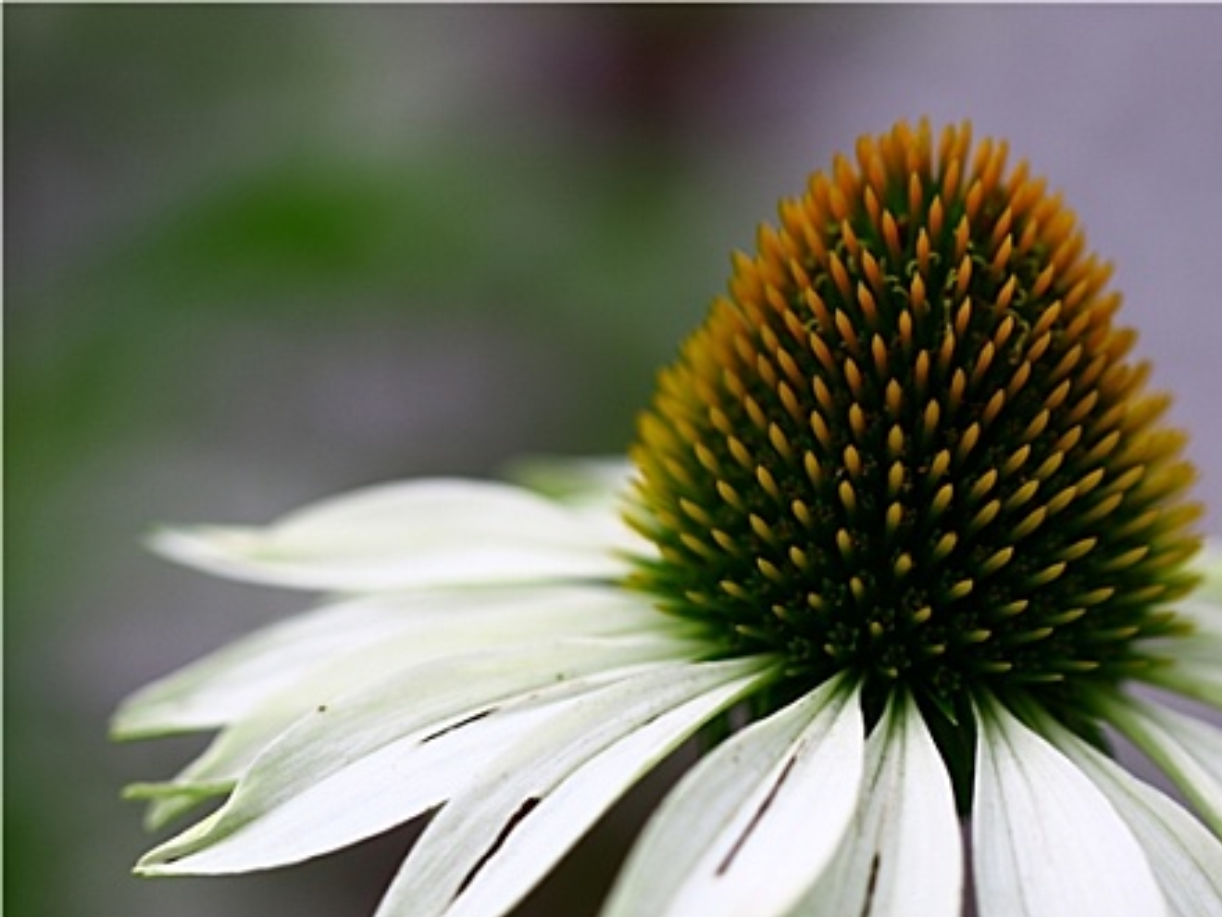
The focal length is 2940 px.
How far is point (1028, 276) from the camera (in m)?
0.168
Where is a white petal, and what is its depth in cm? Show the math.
Position in the image: (392, 693)
Endpoints: (137, 793), (698, 648)
Size in pixels = sqrt((698 - 137)**2 + (793 - 648)**2) = 579 px
Real size ~ 3.1 cm
Depth = focal length * real size / size in pixels = 2940 * 3.1 / 579 = 15.7 cm
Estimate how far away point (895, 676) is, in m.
0.154
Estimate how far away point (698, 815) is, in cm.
13.4
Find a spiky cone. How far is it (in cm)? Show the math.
Position in the image: (920, 440)
Endpoints: (820, 173), (1053, 707)
Size in pixels = sqrt((1053 - 820)**2 + (707 - 173)**2) = 583 px
Real size ~ 3.2 cm
Depth = focal length * real size / size in pixels = 2940 * 3.2 / 583 = 16.1 cm
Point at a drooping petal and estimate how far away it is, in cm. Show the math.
Position in the image: (373, 646)
Endpoints: (118, 712), (645, 601)
Size in pixels = sqrt((645 - 118)**2 + (712 - 601)**2) = 539 px
Real size ~ 3.1 cm
Depth = focal length * real size / size in pixels = 2940 * 3.1 / 539 = 16.9 cm
